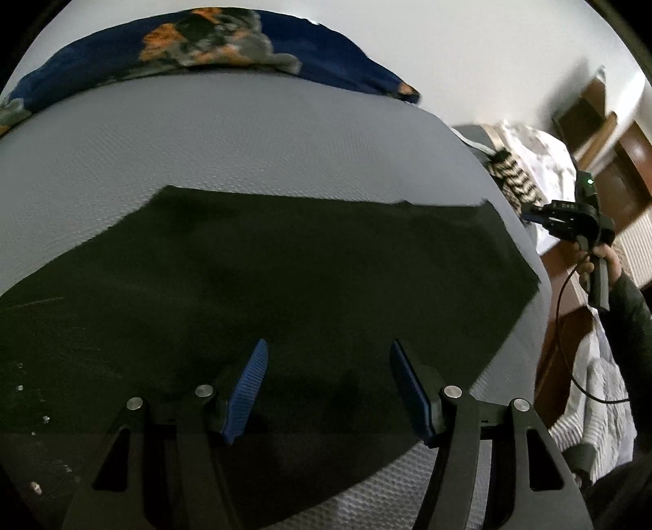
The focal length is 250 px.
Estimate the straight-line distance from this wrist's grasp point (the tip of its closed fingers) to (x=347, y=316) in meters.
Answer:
0.06

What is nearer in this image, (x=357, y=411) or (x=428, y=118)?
(x=357, y=411)

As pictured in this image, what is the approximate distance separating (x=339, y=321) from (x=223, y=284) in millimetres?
86

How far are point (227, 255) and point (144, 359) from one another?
9.2cm

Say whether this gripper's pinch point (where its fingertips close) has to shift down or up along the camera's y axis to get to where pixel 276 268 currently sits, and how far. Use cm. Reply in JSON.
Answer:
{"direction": "up", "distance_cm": 4.0}

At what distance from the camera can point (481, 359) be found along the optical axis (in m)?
0.22

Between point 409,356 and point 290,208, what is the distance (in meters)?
0.15

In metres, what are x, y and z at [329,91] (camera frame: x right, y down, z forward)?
(0.004, -0.340, 0.378)

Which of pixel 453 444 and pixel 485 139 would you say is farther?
pixel 485 139

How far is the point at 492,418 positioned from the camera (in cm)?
6.2

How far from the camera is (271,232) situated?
0.19 m

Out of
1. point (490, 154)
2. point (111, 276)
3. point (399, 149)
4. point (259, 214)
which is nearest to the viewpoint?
point (111, 276)

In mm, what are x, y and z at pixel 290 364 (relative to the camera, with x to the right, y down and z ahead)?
(-24, 58, 153)

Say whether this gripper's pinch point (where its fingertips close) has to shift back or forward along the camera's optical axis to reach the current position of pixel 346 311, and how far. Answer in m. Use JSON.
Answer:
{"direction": "forward", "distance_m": 0.057}

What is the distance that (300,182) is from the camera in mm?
232

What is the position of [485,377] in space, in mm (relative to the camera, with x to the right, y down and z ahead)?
(169, 110, 215)

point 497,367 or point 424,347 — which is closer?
point 424,347

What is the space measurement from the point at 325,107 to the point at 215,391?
1.324ft

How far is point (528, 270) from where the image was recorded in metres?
0.37

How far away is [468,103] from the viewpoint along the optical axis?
65.5 cm

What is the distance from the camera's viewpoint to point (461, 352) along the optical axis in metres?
0.21

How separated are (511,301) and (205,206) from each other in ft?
1.29

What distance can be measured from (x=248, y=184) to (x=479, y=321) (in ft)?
0.92

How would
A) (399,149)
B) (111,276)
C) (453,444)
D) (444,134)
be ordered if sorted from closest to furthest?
(453,444)
(111,276)
(399,149)
(444,134)

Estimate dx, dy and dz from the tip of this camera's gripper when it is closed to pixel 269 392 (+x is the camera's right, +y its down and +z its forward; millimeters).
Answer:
(-35, 37, 9)

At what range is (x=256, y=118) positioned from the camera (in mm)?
259

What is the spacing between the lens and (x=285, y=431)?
0.427 feet
